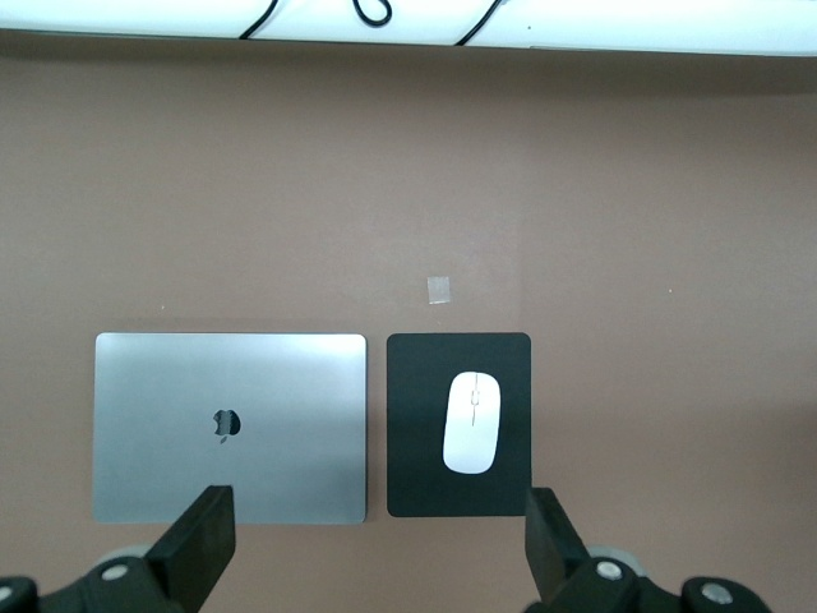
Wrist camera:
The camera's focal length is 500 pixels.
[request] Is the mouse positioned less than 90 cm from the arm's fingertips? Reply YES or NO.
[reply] YES
